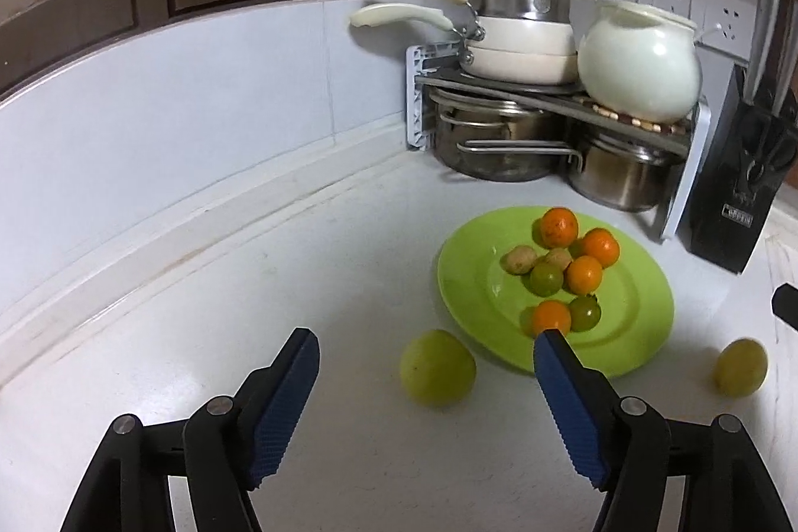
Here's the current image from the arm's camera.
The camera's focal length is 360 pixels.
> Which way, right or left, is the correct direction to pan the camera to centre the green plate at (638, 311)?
right
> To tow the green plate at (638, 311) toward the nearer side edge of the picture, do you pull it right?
yes
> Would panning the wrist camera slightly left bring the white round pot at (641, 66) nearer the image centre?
no
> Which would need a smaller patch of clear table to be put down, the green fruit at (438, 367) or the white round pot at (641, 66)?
the green fruit
